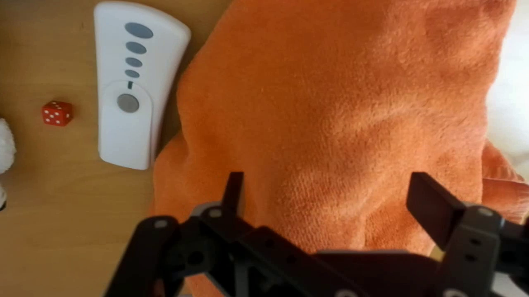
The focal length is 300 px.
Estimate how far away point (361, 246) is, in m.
0.18
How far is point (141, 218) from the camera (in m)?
0.32
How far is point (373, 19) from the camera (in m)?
0.17
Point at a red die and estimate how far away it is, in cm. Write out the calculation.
Location: (58, 114)
Edge pixels: (55, 126), (58, 101)
Size in pixels = √((58 − 55)² + (126 − 101)²) = 25 px
True size ≈ 2.0 cm
Distance = focal length × true size ÷ size in pixels = 300 × 2.0 ÷ 25 = 24.0 cm
